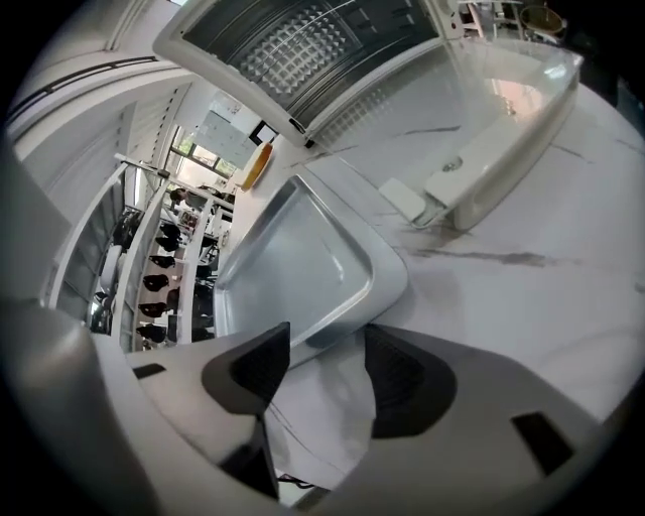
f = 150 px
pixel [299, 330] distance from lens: 5.6 inches
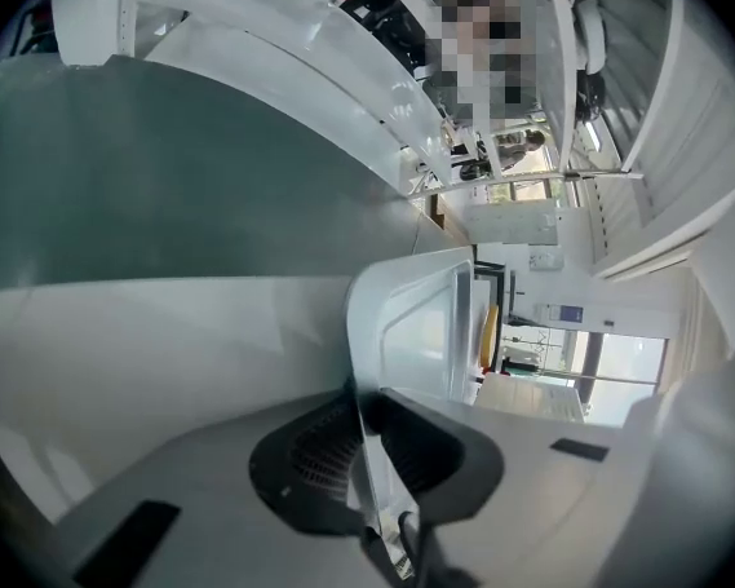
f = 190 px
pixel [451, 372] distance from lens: 9.2 inches
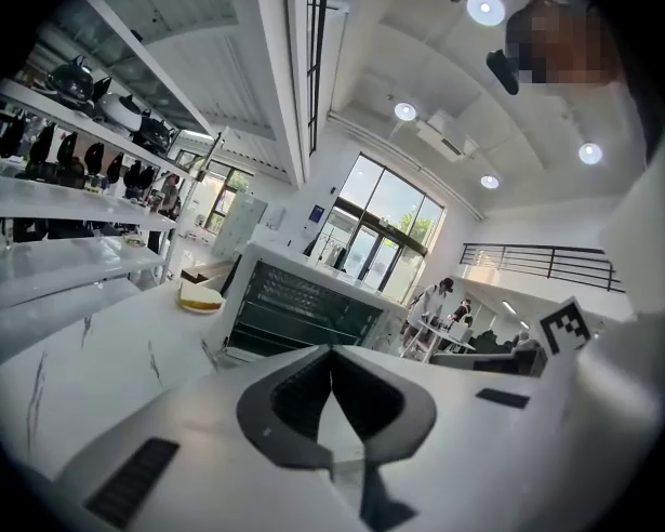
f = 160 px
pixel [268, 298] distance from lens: 13.2 inches
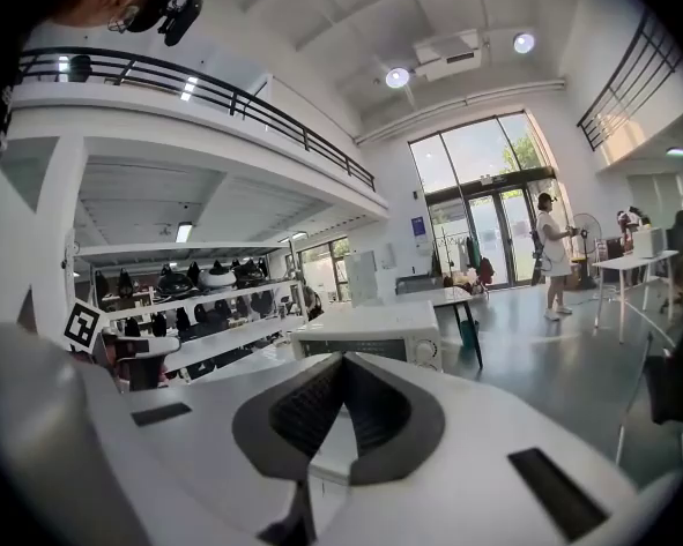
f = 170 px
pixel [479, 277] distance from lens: 123.9 inches
